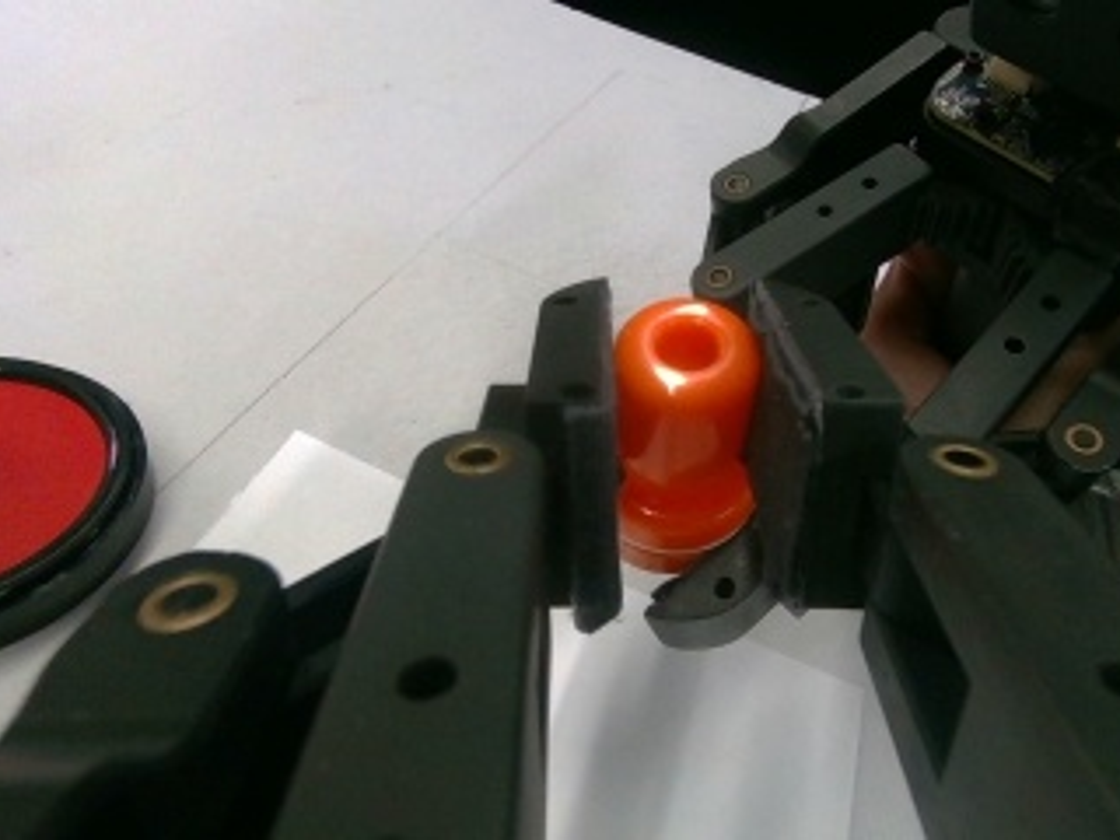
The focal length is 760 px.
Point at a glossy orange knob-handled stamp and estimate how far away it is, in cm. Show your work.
Position in the image: (684, 341)
Edge pixels: (687, 299), (687, 565)
Span in pixels = 565 - 299 = 266 px
Actual span ≈ 3.7 cm
Depth = focal length × actual span / span in pixels = 760 × 3.7 / 266 = 10.6 cm
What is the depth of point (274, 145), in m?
0.272
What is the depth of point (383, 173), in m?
0.278
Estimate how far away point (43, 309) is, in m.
0.196
